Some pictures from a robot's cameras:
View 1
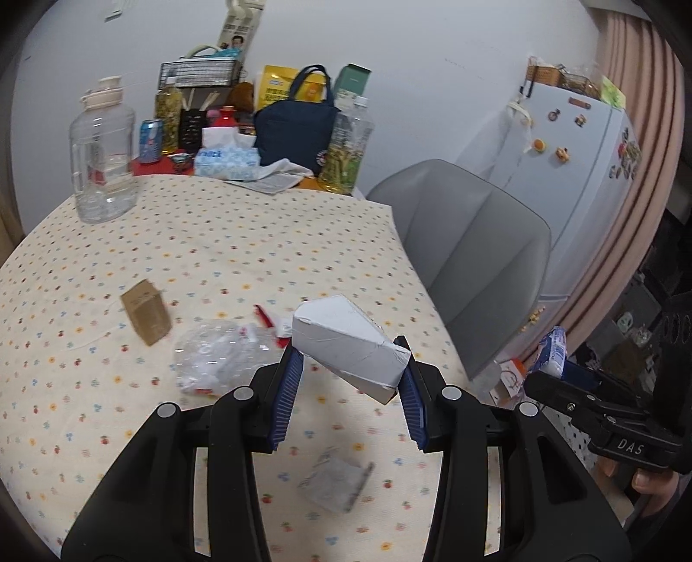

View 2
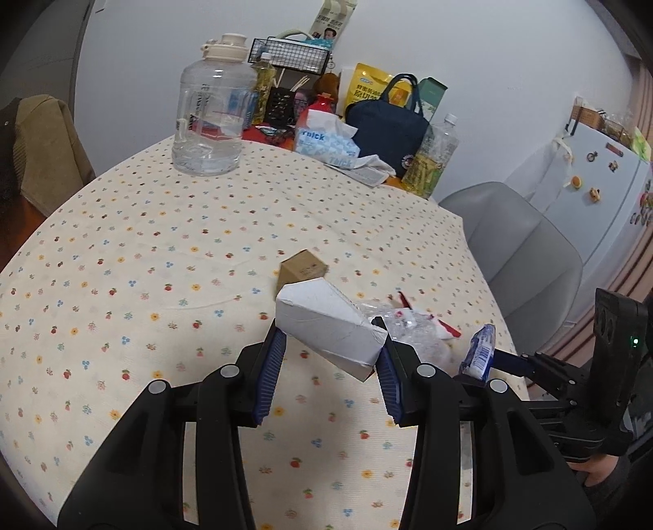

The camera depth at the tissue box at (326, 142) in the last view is 49.6 centimeters.
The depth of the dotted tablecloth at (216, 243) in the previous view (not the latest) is 32.4 centimeters.
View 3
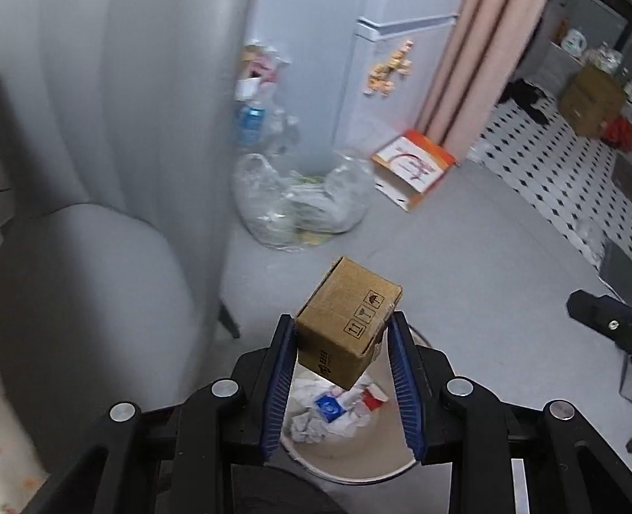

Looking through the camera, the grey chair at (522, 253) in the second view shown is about 52.0 centimeters away.
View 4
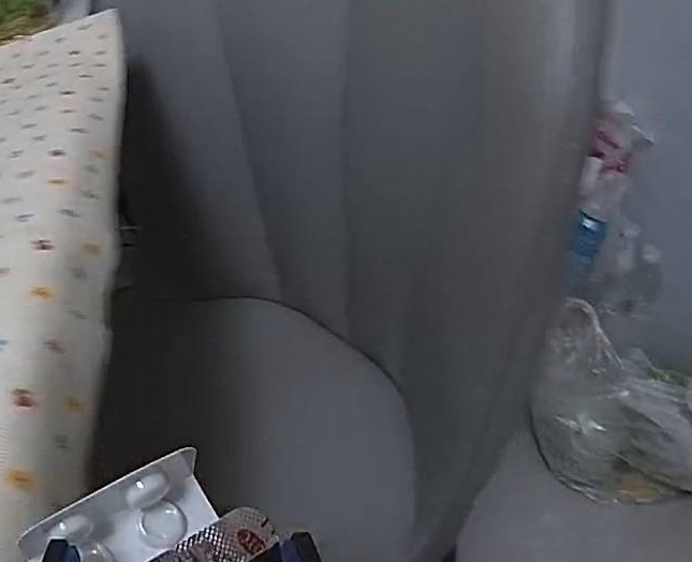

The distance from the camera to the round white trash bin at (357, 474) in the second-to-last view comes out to 38.6 centimeters.
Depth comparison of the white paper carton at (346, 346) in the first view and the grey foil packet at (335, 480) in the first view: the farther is the grey foil packet.
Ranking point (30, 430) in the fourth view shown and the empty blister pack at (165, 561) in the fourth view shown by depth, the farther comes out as point (30, 430) in the fourth view shown.
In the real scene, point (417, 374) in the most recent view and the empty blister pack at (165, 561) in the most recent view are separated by 40.2 centimeters, point to point.
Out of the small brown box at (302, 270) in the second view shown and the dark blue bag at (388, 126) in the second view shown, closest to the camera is the small brown box.
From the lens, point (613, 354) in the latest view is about 82.3 centimeters away.
